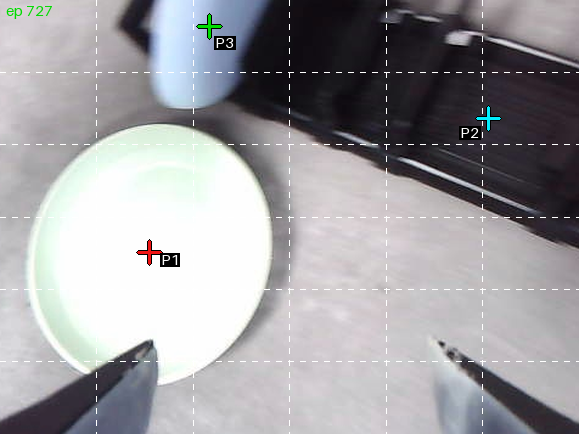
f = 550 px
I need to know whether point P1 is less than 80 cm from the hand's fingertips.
Yes.
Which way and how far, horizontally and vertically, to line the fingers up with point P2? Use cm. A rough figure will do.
Move the gripper 13 cm right and 2 cm up.
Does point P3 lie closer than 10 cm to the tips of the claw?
No.
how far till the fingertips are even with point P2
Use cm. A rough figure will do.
Still 27 cm.
